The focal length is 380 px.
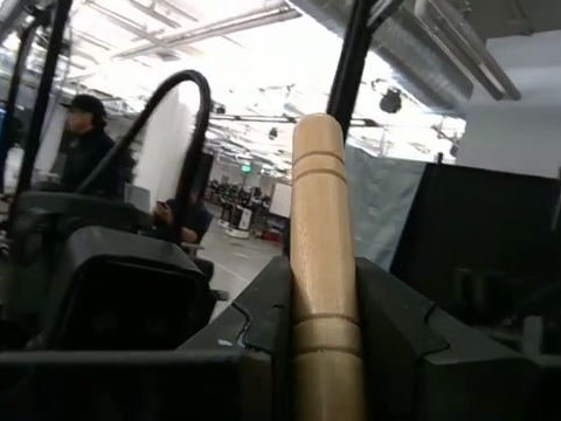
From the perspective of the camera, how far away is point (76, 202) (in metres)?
0.189

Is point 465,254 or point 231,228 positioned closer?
point 465,254

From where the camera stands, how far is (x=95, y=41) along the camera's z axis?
15.294ft

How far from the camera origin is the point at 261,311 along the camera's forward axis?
72 mm

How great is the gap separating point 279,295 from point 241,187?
15.951 feet

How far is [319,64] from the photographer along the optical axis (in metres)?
4.318

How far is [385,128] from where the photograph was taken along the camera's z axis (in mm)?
3955

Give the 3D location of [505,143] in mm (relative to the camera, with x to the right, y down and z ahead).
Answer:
(1898, -567, 3168)

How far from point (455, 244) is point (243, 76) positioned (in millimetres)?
3935

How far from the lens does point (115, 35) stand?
15.307 feet

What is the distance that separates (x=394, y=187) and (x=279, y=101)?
11.166 feet

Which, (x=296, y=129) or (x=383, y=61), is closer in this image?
(x=296, y=129)

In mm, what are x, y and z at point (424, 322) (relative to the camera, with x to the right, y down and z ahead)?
(26, 20, 67)

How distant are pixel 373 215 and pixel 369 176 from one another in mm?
205

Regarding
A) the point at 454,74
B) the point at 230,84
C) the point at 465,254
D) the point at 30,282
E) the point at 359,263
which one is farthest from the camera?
the point at 230,84

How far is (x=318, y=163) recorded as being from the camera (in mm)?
113

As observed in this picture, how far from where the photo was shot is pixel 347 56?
527mm

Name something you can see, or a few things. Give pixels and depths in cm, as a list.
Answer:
- wooden-handled fork (321, 234): 9.9 cm
